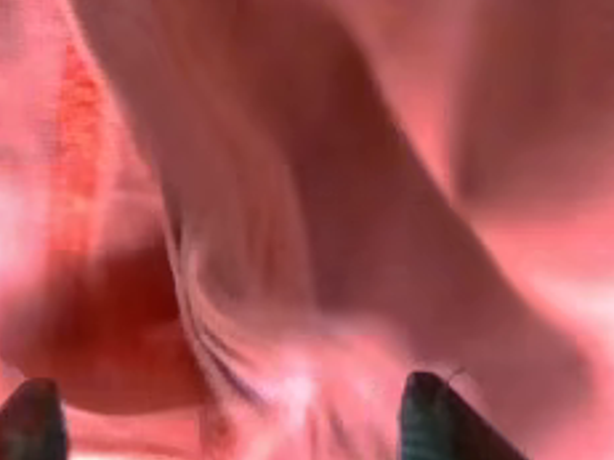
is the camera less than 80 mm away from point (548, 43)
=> no
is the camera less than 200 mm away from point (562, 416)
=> yes
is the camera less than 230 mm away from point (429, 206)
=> yes
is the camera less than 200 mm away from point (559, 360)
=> yes
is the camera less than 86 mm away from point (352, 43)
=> no
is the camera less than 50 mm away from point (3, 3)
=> no
